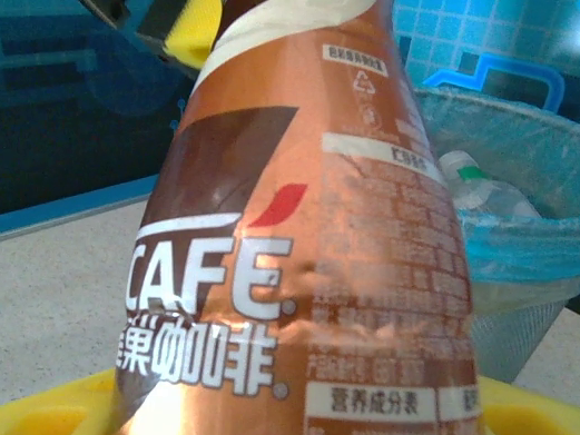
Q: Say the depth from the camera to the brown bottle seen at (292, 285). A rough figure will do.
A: roughly 5 centimetres
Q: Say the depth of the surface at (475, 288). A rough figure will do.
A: roughly 25 centimetres
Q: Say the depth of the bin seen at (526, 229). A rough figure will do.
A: roughly 23 centimetres
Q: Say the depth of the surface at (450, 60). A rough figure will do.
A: roughly 65 centimetres
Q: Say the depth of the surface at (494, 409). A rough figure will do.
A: roughly 7 centimetres
